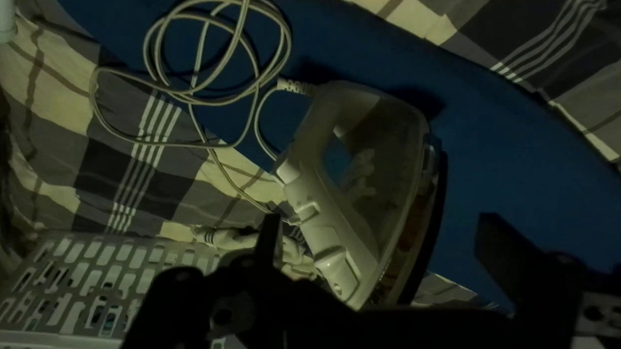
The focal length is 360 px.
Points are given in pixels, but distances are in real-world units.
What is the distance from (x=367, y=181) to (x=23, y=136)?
525mm

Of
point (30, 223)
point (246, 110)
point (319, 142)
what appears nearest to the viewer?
point (319, 142)

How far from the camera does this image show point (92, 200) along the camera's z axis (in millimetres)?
639

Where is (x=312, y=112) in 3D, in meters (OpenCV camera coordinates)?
(0.002, -0.059, 0.345)

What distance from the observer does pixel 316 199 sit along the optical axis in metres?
0.278

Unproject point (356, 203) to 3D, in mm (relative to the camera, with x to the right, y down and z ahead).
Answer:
(39, 25, 308)

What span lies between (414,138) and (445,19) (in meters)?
0.110

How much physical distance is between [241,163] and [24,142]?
12.96 inches

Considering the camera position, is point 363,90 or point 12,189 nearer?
point 363,90

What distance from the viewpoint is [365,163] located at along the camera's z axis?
0.344 metres

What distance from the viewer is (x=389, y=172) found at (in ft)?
1.048

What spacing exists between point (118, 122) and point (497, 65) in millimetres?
458

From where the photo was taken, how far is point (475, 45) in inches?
13.65

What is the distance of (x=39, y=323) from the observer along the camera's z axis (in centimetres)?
64.5

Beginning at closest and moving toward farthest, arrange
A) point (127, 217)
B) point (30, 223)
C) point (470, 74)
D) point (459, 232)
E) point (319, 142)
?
point (319, 142) → point (470, 74) → point (459, 232) → point (127, 217) → point (30, 223)

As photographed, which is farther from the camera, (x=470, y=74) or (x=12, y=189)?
(x=12, y=189)

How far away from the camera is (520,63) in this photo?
0.362 meters

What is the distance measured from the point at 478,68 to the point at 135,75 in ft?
1.182

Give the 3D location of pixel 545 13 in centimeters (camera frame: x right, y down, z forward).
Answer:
(20.8, -14.3, 32.1)

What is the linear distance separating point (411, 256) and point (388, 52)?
0.660 ft

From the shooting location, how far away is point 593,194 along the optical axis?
501 millimetres

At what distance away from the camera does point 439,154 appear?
0.336m

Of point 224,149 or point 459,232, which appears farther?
point 459,232
